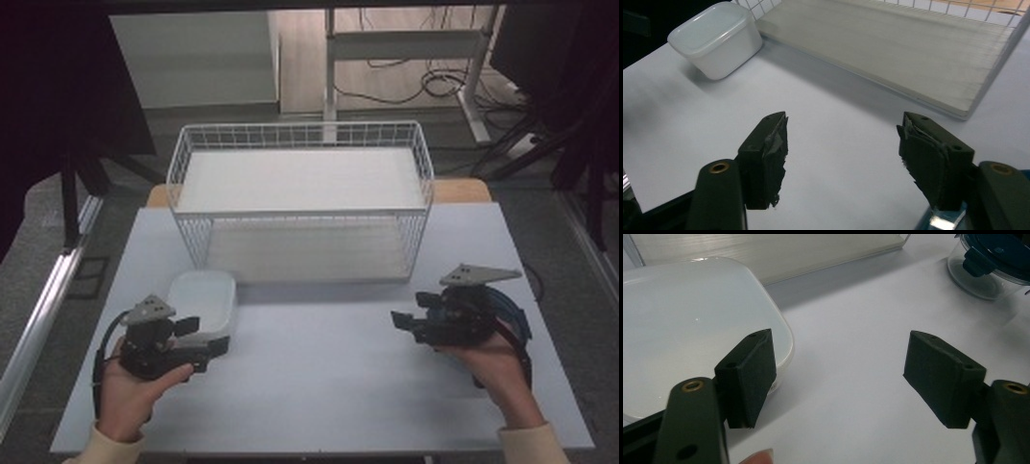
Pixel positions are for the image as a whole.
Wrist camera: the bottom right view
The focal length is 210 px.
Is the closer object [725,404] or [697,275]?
[725,404]

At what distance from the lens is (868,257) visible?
35.6cm

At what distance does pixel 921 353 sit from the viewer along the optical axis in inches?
3.73

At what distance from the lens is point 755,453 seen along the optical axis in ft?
0.55

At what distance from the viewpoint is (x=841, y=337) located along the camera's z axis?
9.92 inches

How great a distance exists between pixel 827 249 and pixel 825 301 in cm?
9.6

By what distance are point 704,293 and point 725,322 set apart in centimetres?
3.1

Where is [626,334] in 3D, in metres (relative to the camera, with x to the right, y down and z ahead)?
(-0.127, -0.010, 0.131)

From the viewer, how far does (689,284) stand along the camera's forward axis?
0.16 metres

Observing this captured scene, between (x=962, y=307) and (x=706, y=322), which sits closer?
(x=706, y=322)

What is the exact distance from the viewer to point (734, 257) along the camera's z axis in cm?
25.6

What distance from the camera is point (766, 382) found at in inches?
3.77

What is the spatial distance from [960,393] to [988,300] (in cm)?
41.0

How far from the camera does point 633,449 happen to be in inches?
2.33

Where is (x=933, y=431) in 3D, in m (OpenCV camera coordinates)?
(0.113, 0.087, 0.219)

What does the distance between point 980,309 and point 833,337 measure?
29.1 centimetres

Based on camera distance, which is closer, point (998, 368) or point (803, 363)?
point (803, 363)
